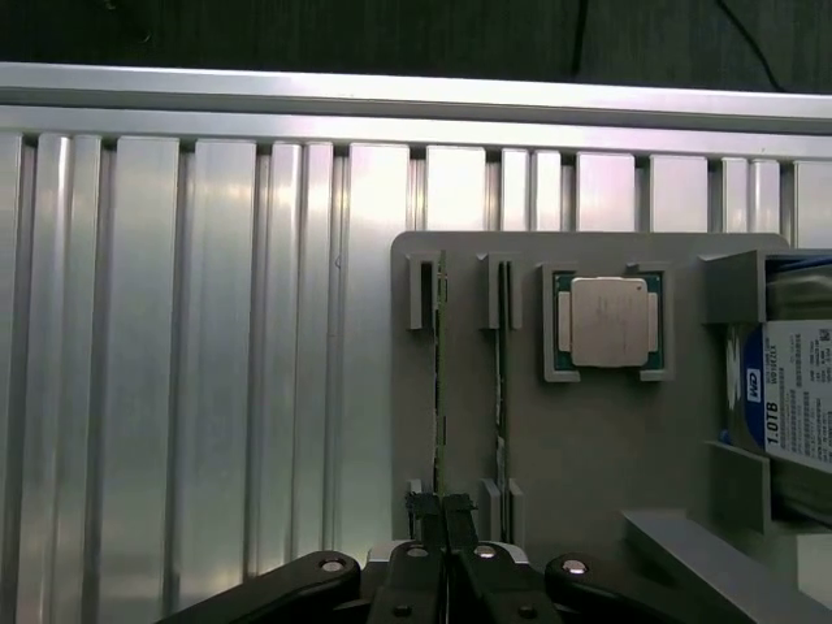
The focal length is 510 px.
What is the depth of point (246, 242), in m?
0.261
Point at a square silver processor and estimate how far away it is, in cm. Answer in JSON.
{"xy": [607, 324], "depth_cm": 24.5}
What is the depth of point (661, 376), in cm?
24.7
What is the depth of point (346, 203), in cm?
26.6
